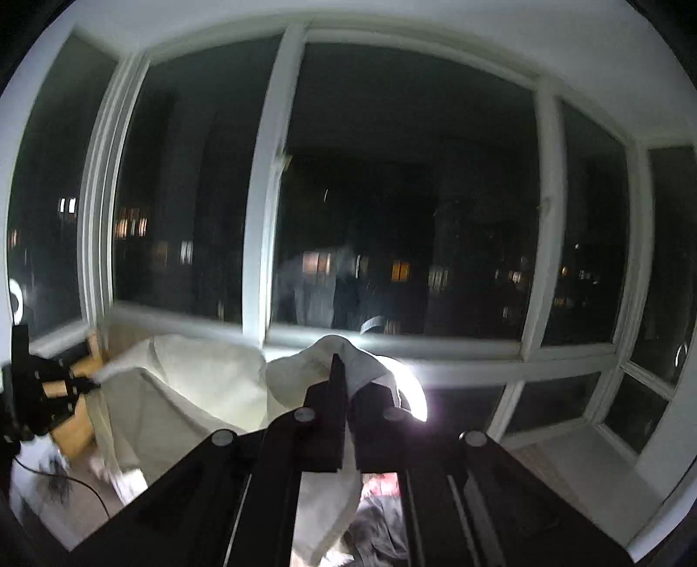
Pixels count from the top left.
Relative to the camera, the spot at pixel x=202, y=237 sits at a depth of 69.7 cm.
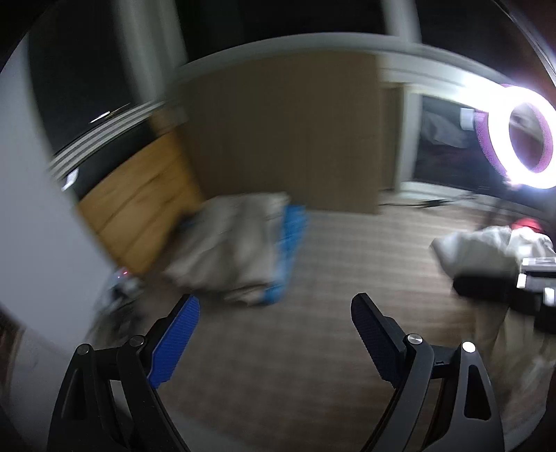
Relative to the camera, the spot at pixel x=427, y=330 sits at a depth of 28.0 cm.
